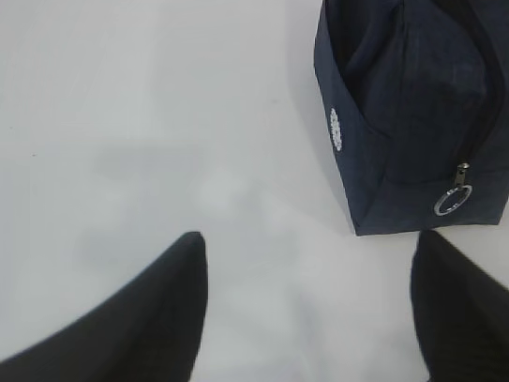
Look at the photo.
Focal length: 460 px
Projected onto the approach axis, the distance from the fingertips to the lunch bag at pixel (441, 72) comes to 0.143 meters.
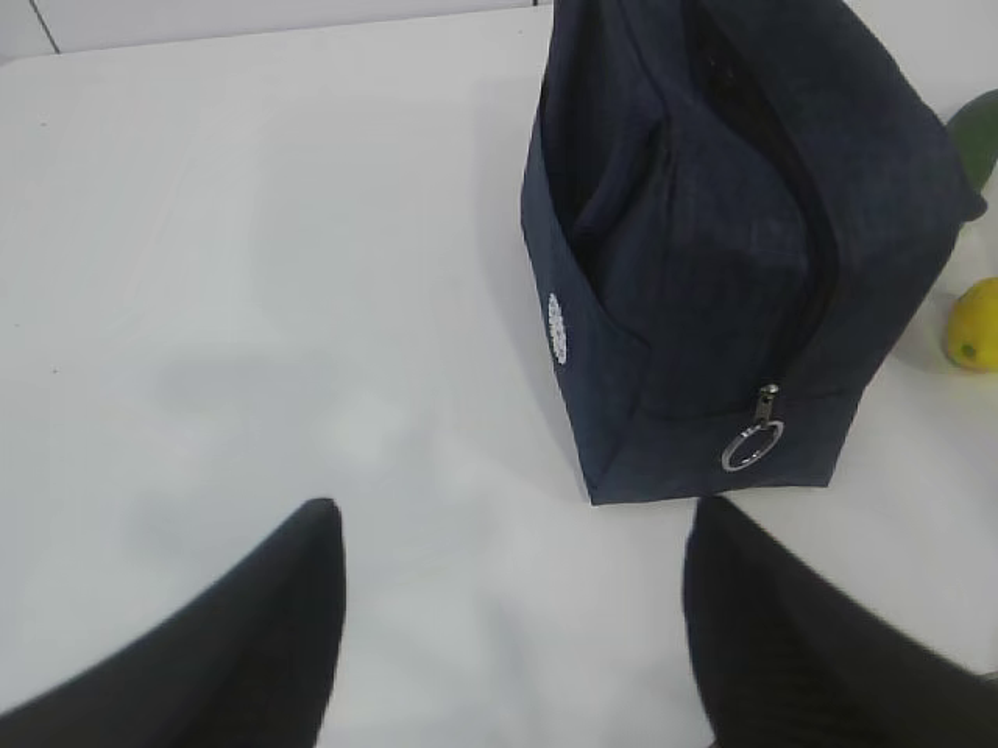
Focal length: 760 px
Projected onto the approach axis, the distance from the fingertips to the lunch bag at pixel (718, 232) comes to 0.142 meters.
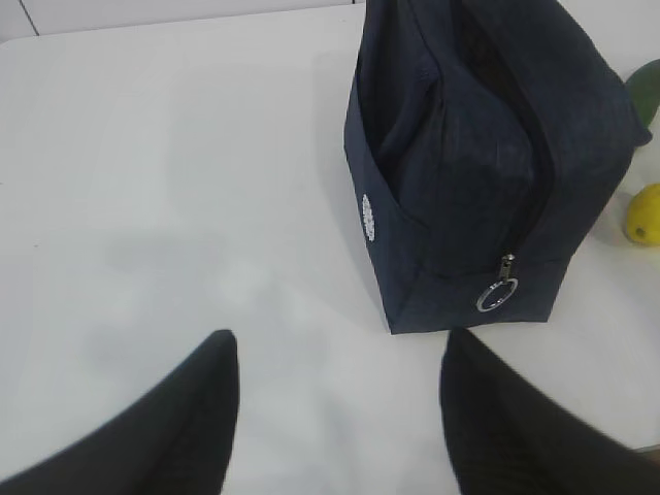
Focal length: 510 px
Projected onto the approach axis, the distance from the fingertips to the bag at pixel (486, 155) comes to 0.143 meters.
